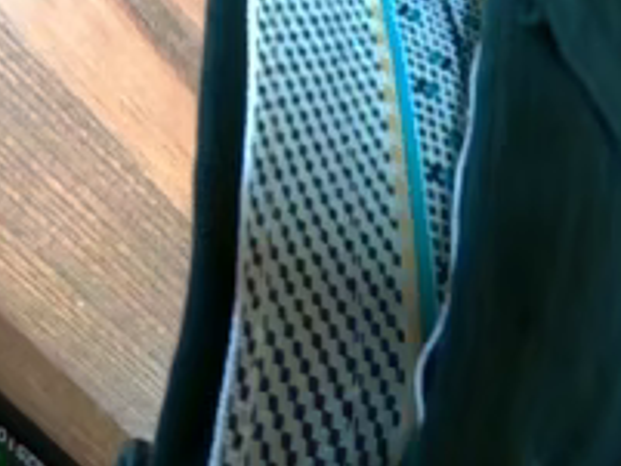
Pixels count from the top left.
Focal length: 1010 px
Depth reading at the spot at (168, 294)? -> 296 millimetres
If I'm looking through this camera, how far away is the spot at (177, 199)? -> 284 millimetres
distance from camera to the spot at (1, 319)? -> 296 millimetres
